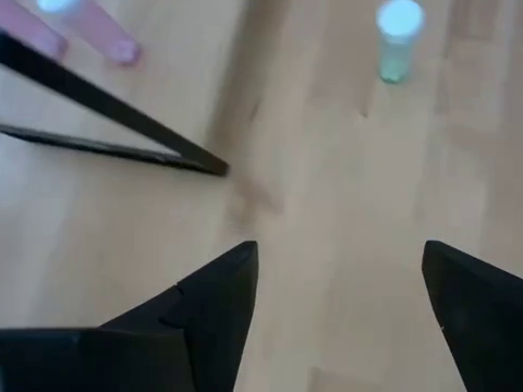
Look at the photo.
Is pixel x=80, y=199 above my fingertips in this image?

Yes.

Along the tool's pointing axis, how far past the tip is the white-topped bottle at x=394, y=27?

Roughly 0.140 m.

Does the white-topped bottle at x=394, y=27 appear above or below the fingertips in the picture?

In the picture, the white-topped bottle at x=394, y=27 is above the fingertips.

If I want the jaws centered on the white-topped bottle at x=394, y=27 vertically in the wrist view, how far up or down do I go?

Roughly 0.081 m up.

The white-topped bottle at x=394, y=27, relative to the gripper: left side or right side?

Hmm, right.

